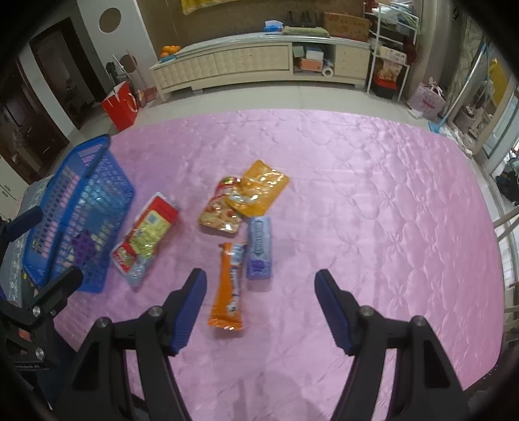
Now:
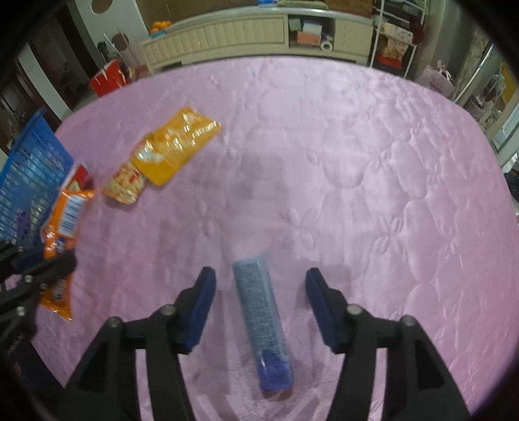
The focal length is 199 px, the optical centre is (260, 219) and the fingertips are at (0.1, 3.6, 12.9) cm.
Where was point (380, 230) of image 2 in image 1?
[390, 241]
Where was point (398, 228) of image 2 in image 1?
[400, 239]
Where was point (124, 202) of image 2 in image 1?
[227, 231]
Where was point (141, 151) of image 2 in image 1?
[231, 193]
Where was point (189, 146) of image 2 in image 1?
[268, 192]
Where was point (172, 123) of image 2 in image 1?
[250, 172]
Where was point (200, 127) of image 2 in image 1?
[273, 178]
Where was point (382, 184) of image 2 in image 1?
[390, 215]
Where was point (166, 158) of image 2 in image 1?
[256, 201]
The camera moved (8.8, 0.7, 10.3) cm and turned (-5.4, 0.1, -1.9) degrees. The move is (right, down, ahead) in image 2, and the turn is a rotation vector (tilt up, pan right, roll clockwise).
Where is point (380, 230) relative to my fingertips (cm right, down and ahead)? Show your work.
Match in image 1: (390, 241)
Lens distortion: too large to triangulate
Depth: about 13.6 cm
Right of the camera: about 9.4 cm
Down from the camera: about 0.8 cm
From the fingertips = (right, down, depth) - fingertips = (9.4, 0.8, 13.6) - (0.1, 3.6, 12.9) = (9.3, -2.8, 0.7) cm
Between the fingers? no
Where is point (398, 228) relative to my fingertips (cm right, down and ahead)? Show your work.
Match in image 1: (400, 239)
Lens distortion: too large to triangulate
Depth: about 13.5 cm
Right of the camera: about 11.4 cm
Down from the camera: about 0.7 cm
From the fingertips = (right, down, depth) - fingertips = (11.4, 0.7, 13.5) - (0.1, 3.6, 12.9) = (11.3, -2.9, 0.6) cm
Between the fingers? no
